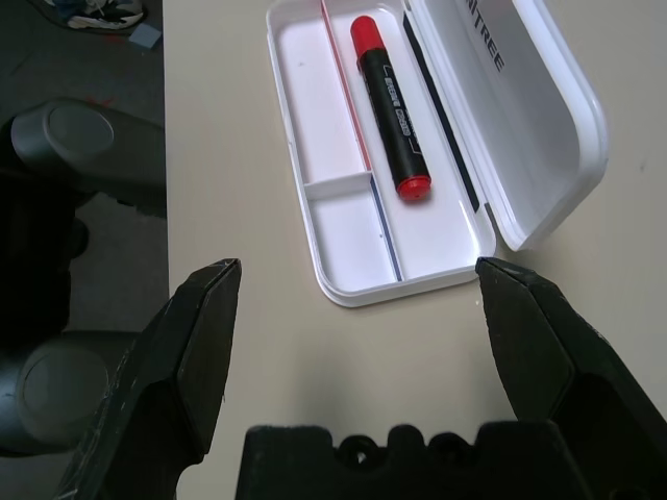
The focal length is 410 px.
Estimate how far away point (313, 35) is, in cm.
26.7
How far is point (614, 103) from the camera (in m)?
0.227
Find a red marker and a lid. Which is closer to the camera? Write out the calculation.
Red marker: pixel (409, 169), depth ≈ 21.0 cm
Lid: pixel (519, 101), depth ≈ 14.9 cm
Compare the depths: 14.9 < 21.0
Answer: lid
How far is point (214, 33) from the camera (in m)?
0.276
